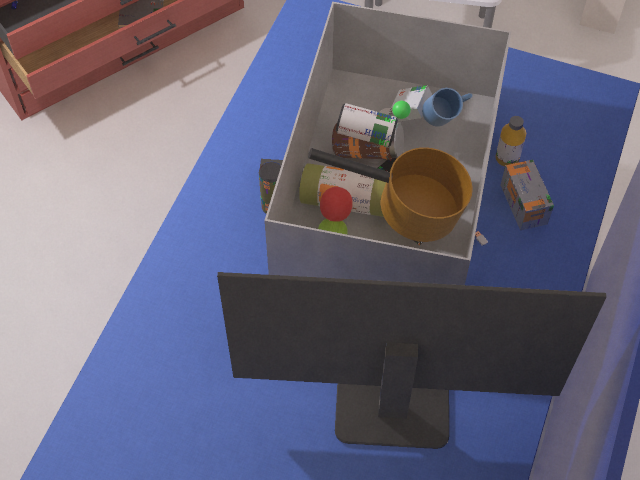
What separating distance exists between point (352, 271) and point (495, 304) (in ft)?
1.562

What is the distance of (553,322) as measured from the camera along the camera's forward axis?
5.604 feet

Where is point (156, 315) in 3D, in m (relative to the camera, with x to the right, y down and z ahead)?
(-0.336, 0.155, 2.145)

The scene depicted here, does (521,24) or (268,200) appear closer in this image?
(268,200)

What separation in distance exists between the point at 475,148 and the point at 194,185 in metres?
0.642

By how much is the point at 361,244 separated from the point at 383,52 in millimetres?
610

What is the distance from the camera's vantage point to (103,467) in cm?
197.0

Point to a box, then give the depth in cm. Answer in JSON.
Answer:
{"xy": [526, 195], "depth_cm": 221.7}

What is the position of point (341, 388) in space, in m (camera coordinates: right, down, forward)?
(0.042, 0.292, 2.048)

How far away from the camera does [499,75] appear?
2.391 metres

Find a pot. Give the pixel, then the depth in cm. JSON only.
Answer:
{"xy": [419, 188], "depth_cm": 218.1}

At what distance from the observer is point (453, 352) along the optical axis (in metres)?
1.822

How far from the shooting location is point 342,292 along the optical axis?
1667mm

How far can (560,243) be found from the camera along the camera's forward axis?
2.241 m

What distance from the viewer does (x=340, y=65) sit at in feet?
8.153

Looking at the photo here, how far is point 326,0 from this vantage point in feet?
8.624

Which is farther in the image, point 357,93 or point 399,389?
point 357,93

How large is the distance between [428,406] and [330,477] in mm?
237

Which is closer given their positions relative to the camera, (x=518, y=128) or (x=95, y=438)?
(x=95, y=438)
